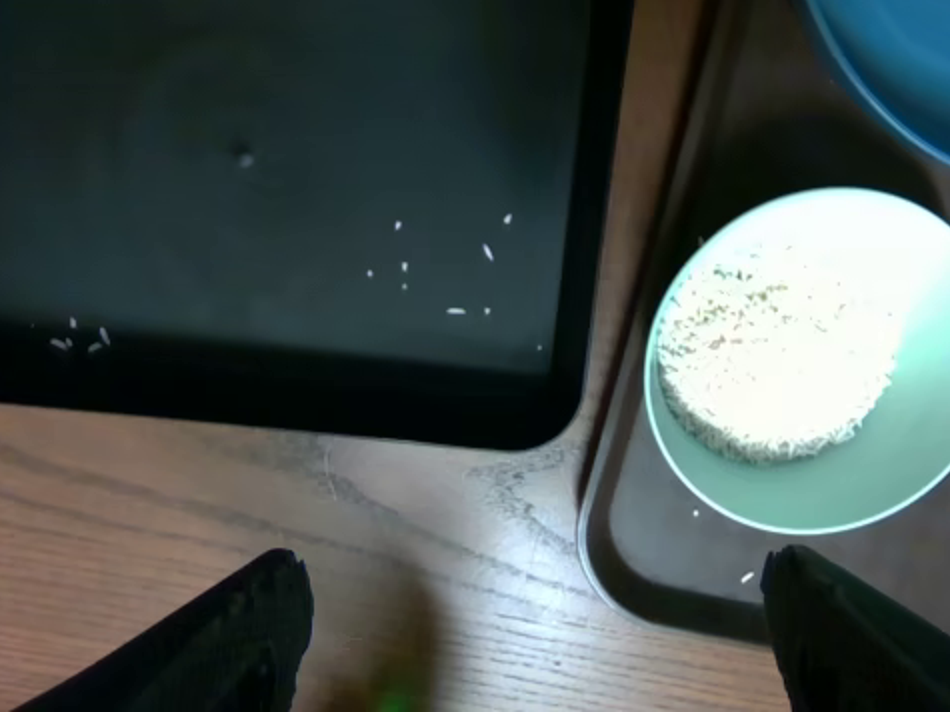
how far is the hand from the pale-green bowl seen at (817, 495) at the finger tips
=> 18.6 cm
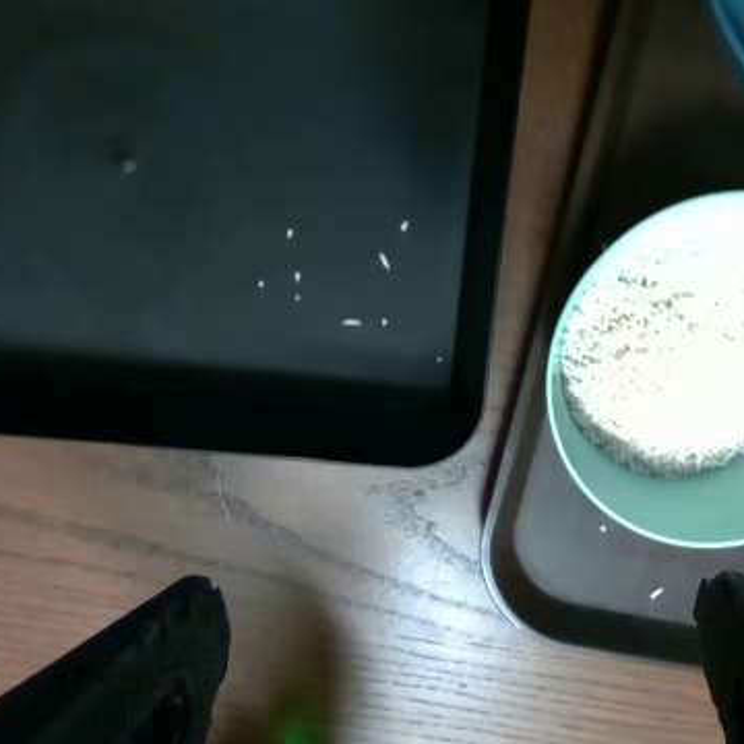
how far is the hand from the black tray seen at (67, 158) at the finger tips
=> 22.6 cm
